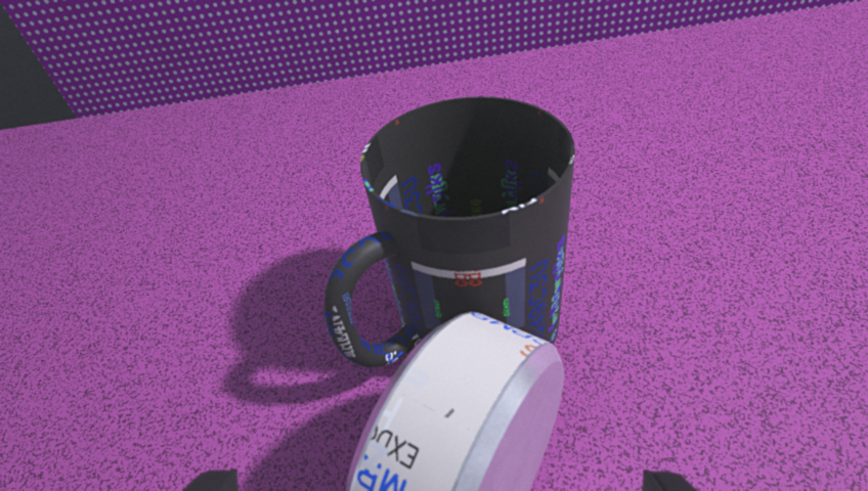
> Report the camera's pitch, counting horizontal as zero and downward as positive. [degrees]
44°
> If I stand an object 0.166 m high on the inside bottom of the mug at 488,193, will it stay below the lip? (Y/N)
N
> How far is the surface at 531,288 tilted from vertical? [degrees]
0°
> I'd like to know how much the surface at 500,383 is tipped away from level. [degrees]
8°
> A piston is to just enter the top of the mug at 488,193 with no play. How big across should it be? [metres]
0.076 m
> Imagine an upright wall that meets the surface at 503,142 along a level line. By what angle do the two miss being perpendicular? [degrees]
90°
